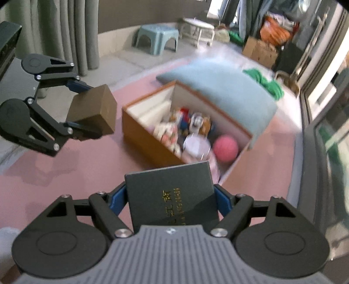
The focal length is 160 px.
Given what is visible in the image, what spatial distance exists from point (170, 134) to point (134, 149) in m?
0.110

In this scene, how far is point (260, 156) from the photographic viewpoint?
0.522 meters

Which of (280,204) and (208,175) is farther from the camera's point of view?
(208,175)

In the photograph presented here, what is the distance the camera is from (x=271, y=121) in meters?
0.656

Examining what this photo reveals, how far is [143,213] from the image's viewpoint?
108 mm

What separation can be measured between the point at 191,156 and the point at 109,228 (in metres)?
0.351

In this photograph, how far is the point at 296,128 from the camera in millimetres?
701

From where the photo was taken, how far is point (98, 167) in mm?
381

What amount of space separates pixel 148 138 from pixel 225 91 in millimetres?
303

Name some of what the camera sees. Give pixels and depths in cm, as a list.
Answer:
- pink mat (91, 170): 37.3 cm
- open box (148, 143): 37.0 cm
- dark gray booklet (169, 194): 11.3 cm
- pink ball (225, 147): 42.6 cm
- light blue cushion (220, 89): 48.3 cm

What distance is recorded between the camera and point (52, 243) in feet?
0.133

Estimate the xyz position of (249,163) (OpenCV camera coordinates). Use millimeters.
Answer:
(235, 39, 495)

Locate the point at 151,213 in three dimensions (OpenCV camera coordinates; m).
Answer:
(-0.018, 0.044, 0.109)

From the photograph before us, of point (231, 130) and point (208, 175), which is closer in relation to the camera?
point (208, 175)

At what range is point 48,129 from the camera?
0.489ft

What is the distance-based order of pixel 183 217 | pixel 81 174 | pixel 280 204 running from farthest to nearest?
pixel 81 174 > pixel 183 217 > pixel 280 204

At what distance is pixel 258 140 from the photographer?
1.841 feet

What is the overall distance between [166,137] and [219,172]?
177mm
